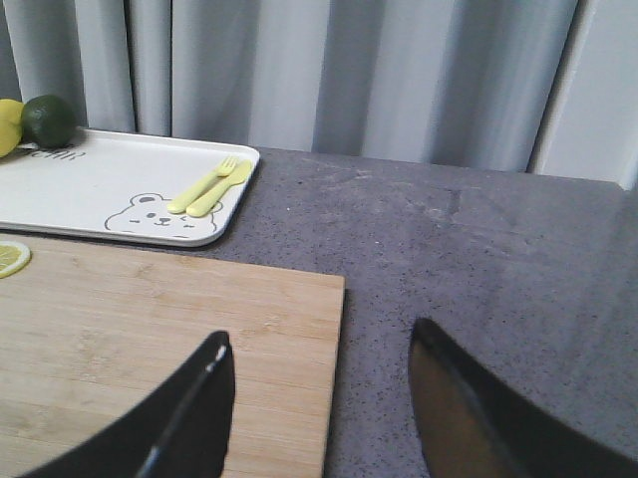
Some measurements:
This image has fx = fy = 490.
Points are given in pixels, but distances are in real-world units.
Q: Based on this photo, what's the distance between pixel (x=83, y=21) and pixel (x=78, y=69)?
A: Approx. 83 mm.
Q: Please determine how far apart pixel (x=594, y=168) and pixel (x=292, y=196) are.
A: Approx. 443 mm.
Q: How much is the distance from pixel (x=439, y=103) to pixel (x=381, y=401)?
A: Approx. 497 mm.
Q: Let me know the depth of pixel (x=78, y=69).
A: Approx. 752 mm.
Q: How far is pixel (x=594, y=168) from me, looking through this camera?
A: Approx. 710 mm.
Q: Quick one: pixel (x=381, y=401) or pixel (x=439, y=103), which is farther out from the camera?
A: Pixel (x=439, y=103).
